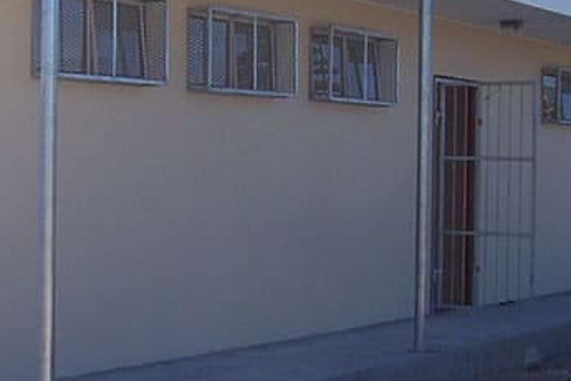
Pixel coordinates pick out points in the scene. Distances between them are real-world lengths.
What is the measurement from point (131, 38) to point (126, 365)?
2078 millimetres

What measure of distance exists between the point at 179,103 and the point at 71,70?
3.64 ft

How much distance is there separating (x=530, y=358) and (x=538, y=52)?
170 inches

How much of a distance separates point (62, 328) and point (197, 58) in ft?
7.08

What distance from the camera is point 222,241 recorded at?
9.28m

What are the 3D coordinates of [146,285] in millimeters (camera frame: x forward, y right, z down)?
(8577, -900, 616)

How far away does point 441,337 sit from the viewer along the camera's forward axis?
34.0ft

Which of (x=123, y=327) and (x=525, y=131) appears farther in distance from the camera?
(x=525, y=131)

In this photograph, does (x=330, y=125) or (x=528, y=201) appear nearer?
(x=330, y=125)

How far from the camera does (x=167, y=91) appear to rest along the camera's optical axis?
8.72 m

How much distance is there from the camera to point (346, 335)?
10.4 meters

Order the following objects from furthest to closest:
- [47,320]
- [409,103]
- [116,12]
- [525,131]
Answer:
1. [525,131]
2. [409,103]
3. [116,12]
4. [47,320]

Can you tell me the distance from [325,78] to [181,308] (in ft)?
8.12

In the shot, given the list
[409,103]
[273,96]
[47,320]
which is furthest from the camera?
[409,103]

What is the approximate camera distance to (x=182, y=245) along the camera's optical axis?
350 inches

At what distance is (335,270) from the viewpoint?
34.7ft

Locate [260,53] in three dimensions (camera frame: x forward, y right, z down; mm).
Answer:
(9672, -181, -1000)

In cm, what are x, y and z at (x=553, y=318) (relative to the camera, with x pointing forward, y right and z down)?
(1183, 233, 111)

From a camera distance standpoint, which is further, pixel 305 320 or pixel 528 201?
pixel 528 201

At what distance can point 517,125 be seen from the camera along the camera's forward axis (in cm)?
1360

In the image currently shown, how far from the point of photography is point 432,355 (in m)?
9.39

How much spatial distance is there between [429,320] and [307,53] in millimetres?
2698

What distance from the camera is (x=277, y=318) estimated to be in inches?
389
